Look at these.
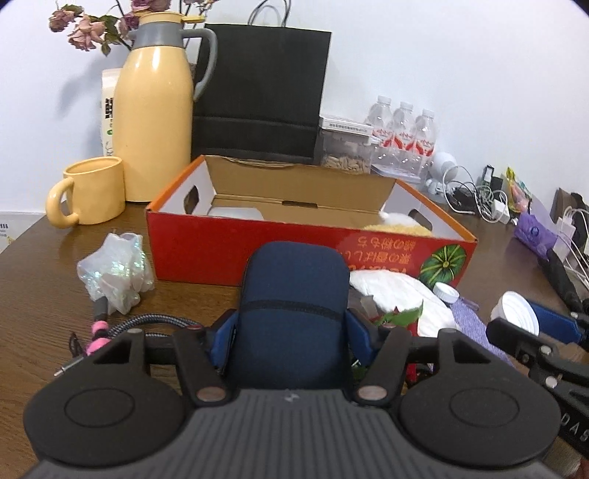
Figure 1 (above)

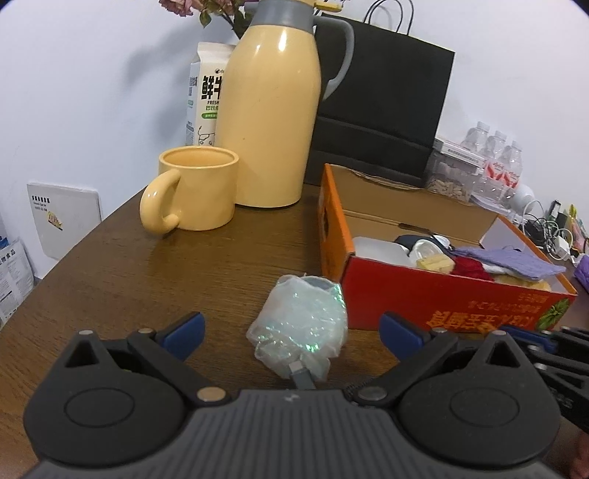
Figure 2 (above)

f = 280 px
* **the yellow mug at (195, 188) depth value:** 27.1 cm.
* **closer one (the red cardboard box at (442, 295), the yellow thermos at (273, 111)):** The red cardboard box.
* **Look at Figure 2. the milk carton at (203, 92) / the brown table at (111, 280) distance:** 31.2 cm.
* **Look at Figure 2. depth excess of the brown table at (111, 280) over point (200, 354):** 3.7 cm.
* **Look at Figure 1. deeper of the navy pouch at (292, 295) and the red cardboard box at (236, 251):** The red cardboard box.
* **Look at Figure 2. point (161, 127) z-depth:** 56.5 cm.
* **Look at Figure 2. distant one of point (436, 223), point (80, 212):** Point (80, 212).
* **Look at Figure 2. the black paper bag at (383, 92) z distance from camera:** 41.1 cm.
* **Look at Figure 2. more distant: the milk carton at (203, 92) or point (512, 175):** Point (512, 175).
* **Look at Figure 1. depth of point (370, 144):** 49.0 cm.
